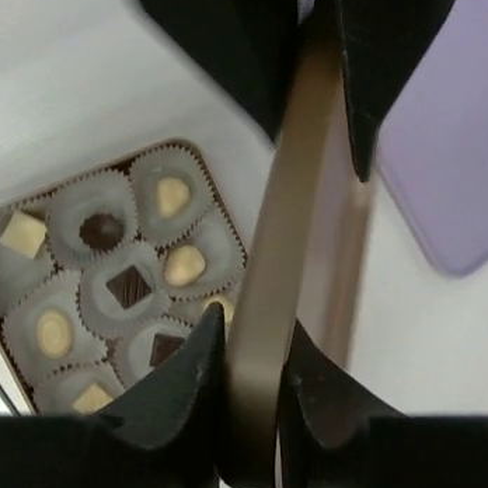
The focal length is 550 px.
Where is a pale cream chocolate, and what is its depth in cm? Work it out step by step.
Position in the image: (184, 265)
Edge pixels: (168, 281), (199, 251)
Size in the image = sqrt((199 - 168)**2 + (281 - 251)**2) = 43 px
Actual size ~ 3.4 cm
Depth = focal length * actual size / size in the image = 550 * 3.4 / 43 = 43.5 cm
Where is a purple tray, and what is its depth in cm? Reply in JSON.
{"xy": [480, 159], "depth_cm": 54.6}
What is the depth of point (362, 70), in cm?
14.0
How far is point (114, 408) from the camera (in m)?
0.083
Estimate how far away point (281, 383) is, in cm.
9.2
